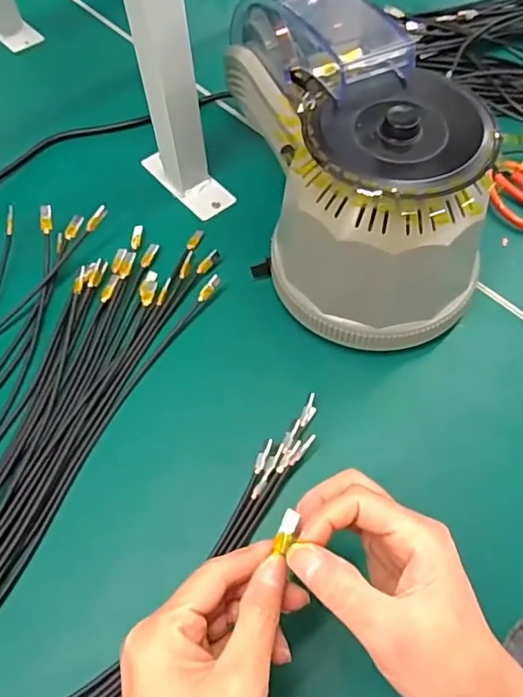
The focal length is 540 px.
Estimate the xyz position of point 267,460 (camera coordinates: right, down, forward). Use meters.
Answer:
(0.004, 0.074, 0.362)

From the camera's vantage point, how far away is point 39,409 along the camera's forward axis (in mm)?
396

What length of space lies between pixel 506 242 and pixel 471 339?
113 mm

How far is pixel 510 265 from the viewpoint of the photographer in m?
0.453

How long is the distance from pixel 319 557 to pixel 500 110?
473mm

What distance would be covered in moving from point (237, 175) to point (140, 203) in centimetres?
9.3

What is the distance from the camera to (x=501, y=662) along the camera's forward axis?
0.762ft

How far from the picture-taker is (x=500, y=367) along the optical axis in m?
0.394

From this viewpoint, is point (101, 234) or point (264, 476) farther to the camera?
point (101, 234)

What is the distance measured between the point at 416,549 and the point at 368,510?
1.05 inches

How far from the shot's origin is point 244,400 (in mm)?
419

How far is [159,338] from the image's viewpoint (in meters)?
0.423

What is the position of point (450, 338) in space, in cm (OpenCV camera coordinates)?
(14.5, -0.8, 41.0)

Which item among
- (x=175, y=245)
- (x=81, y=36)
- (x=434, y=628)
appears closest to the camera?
(x=434, y=628)

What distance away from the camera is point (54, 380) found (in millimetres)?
407

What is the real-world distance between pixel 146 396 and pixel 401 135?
0.251 metres

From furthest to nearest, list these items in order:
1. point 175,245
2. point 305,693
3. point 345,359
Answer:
point 175,245
point 345,359
point 305,693

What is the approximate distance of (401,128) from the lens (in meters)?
0.319

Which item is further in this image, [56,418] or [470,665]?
[56,418]

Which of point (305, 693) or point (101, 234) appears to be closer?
point (305, 693)

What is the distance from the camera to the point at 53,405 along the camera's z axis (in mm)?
396

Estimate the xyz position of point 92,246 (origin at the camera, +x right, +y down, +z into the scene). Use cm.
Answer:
(-14.2, -8.6, 46.5)

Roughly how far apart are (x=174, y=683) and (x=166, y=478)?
191 mm
